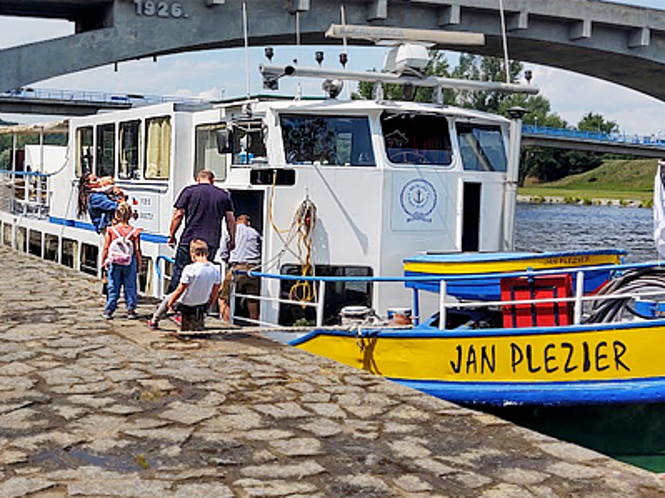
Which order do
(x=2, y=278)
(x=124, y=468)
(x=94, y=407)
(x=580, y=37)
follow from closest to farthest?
(x=124, y=468), (x=94, y=407), (x=2, y=278), (x=580, y=37)

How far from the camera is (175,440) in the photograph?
7.15 m

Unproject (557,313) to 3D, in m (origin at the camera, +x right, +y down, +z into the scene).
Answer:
(1.88, 0.55, 9.93)

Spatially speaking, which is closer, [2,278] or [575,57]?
[2,278]

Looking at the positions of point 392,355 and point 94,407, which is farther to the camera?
point 392,355

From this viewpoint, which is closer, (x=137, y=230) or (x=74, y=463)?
(x=74, y=463)

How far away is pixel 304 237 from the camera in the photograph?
478 inches

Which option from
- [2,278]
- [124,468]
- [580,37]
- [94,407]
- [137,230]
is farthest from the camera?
[580,37]

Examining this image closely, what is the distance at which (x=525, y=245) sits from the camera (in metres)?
40.0

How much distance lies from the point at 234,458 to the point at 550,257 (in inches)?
174

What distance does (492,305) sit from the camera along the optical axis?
961cm

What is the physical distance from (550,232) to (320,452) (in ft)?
139

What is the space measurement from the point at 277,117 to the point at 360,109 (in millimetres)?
878

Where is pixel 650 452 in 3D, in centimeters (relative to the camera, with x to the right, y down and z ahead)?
(246, 158, 924)

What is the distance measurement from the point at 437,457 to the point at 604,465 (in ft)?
3.23

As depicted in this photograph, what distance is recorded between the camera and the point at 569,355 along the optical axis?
930 centimetres

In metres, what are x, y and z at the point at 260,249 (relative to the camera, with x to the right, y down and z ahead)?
(-0.77, 0.00, 12.47)

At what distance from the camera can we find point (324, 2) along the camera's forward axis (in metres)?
49.2

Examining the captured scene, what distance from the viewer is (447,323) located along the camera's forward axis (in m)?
11.1

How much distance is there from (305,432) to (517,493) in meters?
1.59

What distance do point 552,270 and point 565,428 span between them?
1.27 meters

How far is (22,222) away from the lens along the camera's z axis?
21290 millimetres

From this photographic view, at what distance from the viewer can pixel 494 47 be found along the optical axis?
58529 mm
